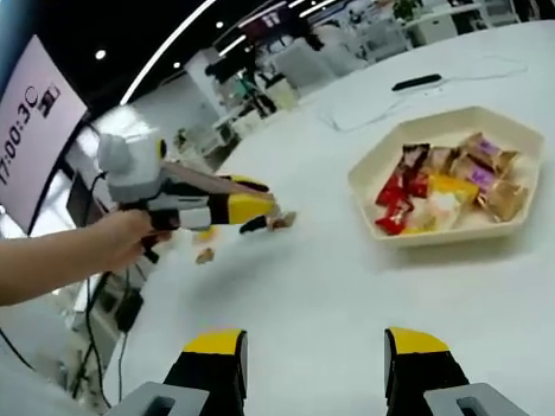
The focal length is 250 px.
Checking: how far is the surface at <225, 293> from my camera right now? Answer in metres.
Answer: About 0.308 metres
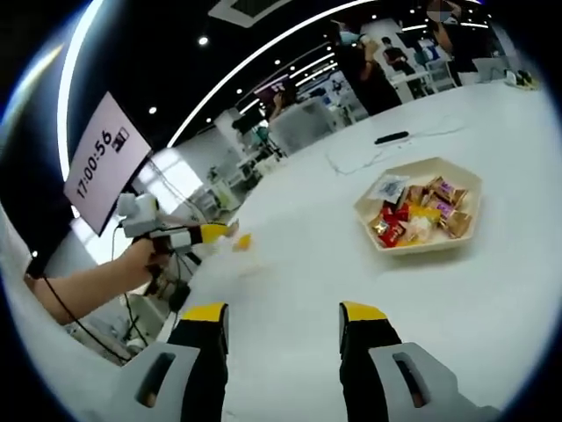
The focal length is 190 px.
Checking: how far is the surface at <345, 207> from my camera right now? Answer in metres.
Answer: About 0.358 metres
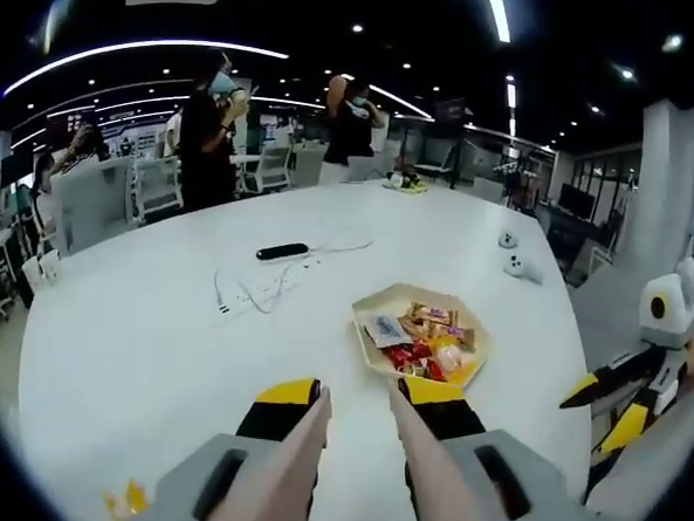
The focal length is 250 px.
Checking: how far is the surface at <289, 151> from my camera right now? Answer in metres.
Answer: About 2.880 metres
